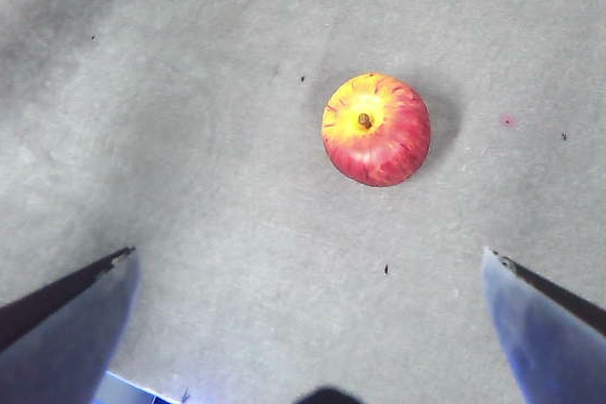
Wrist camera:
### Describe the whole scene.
A single red and yellow apple rests on a grey surface dotted with a few small dark specks. Two gripper fingers reach in from the lower left and lower right, and the apple is beyond their tips.

### In the real world, how wide is the apple seen at (376,131)?
The apple seen at (376,131): about 6.9 centimetres.

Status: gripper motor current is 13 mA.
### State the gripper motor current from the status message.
13 mA

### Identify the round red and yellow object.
It is an apple.

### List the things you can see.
An apple, two gripper fingers, a grey surface.

